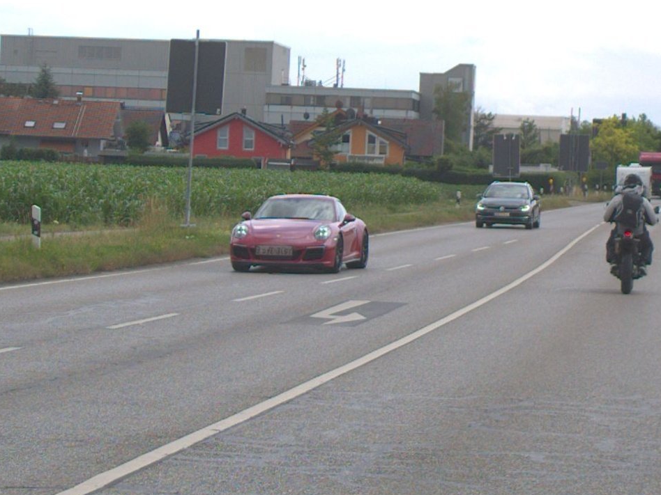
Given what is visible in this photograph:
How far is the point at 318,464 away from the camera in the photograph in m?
12.6

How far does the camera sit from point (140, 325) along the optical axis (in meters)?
23.7

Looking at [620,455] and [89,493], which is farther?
[620,455]

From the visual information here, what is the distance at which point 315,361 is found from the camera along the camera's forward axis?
1985 centimetres

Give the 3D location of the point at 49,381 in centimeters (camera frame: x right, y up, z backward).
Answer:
(-201, -95, -1703)

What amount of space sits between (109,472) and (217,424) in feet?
8.63

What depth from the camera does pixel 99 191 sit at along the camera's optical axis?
6344 cm

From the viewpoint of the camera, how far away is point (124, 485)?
37.6 feet

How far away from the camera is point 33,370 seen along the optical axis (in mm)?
18068

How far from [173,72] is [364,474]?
39.3m

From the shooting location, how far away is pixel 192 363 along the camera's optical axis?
63.1 feet

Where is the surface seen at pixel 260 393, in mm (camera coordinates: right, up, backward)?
(-485, -1006, -16590)

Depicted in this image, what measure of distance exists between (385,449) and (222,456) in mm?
1059

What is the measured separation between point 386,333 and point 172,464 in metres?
11.3

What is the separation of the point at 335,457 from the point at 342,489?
132 centimetres

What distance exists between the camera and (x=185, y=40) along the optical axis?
5100 centimetres

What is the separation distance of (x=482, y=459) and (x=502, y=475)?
27.8 inches

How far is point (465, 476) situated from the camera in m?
12.4

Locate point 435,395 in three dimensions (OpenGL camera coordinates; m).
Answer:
(0.74, -1.04, -17.04)
